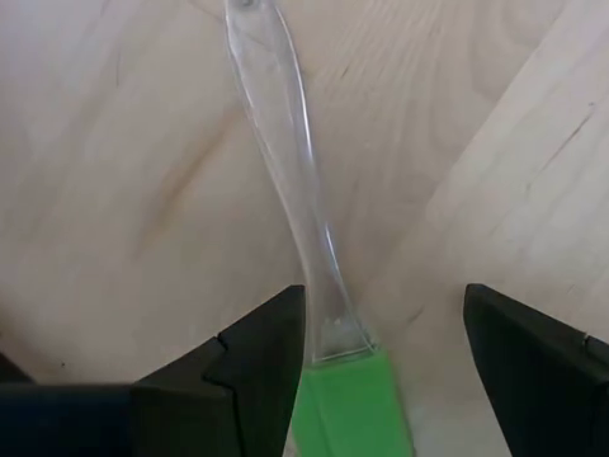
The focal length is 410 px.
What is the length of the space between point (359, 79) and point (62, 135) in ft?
0.317

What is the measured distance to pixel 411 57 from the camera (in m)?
0.110

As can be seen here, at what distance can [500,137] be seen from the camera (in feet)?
0.342

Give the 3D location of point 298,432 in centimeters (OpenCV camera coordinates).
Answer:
(-0.1, 5.9, 11.9)

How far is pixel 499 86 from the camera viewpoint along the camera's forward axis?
10.4cm

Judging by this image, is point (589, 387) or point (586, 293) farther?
point (586, 293)

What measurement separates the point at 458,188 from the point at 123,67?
0.108 m

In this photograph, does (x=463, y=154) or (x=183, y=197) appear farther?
(x=183, y=197)

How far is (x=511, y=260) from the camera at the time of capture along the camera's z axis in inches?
4.09

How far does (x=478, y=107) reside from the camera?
4.15 inches

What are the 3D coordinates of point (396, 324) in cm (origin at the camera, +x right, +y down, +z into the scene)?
(2.6, 2.7, 11.2)

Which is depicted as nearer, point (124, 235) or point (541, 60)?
point (541, 60)

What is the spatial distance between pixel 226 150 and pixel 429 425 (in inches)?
3.84

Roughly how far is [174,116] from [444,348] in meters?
0.104

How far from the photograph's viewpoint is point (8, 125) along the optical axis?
14.5cm

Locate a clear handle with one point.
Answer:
(269, 140)

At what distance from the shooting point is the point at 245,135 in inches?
4.84

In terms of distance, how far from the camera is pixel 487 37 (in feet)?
0.343
